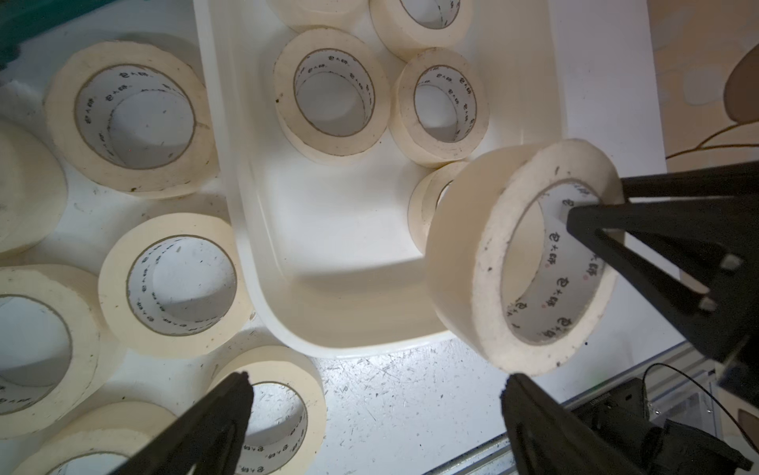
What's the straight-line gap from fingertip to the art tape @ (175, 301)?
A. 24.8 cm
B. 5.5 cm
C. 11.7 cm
A.
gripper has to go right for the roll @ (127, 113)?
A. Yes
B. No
B.
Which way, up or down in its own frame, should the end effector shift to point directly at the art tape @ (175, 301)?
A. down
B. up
A.
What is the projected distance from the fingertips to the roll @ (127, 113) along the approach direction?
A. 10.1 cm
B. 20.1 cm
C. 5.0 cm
B.
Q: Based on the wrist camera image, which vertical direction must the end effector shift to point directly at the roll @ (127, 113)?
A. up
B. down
A.
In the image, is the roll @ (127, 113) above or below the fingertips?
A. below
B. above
B.
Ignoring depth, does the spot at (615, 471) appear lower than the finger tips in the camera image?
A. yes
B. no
A.
